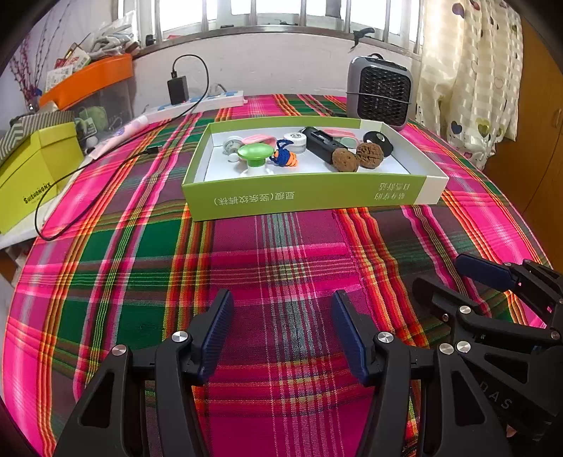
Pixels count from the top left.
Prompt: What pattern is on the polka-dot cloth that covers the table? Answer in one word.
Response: Checked

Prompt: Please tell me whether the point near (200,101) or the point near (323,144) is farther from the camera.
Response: the point near (200,101)

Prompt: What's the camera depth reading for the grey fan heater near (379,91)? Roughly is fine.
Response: approx. 276 mm

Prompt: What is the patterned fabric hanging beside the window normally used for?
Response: Covering a window

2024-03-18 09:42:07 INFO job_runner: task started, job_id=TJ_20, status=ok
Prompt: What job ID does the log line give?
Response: TJ_20

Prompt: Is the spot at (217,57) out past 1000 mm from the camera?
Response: no

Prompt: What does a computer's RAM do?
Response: It temporarily holds the data and programs the computer is currently using.

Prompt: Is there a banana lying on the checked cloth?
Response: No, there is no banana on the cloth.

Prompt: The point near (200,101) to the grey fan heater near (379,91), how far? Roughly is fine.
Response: approx. 358 mm

